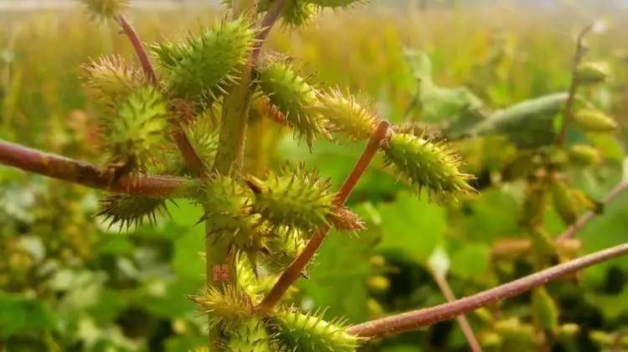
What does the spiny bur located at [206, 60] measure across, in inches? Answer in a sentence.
The real width of the spiny bur located at [206, 60] is roughly 0.7 in.
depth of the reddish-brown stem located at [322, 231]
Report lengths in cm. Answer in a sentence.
From where the picture was taken, the reddish-brown stem located at [322, 231] is about 35.6 cm away.
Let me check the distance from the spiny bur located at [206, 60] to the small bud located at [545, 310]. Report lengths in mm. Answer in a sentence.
The Euclidean distance from the spiny bur located at [206, 60] to the small bud located at [545, 310] measures 256 mm.
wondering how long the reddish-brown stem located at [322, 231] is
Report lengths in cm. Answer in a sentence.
The span of the reddish-brown stem located at [322, 231] along its longest direction is 6.0 cm.
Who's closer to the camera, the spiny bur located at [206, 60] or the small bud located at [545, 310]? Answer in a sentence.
The nearer to the camera, of the spiny bur located at [206, 60] and the small bud located at [545, 310], is the spiny bur.
